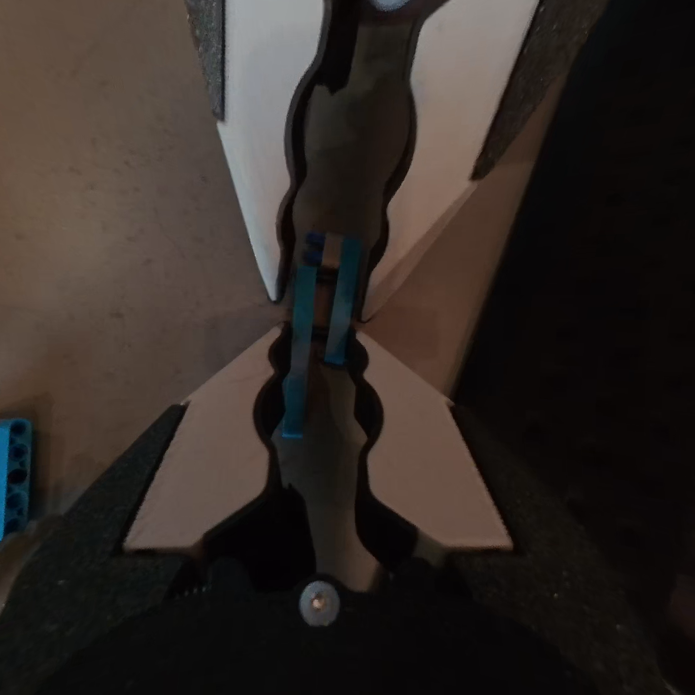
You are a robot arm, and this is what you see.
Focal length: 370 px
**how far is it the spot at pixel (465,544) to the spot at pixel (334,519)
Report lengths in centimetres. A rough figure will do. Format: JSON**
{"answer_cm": 9}

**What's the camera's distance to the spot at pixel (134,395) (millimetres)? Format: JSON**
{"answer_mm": 138}

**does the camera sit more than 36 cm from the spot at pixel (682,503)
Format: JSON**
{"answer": false}

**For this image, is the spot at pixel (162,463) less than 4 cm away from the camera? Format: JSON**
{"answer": false}

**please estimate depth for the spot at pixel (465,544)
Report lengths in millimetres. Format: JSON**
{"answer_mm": 63}

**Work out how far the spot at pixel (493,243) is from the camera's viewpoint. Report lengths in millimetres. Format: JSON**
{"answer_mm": 178}

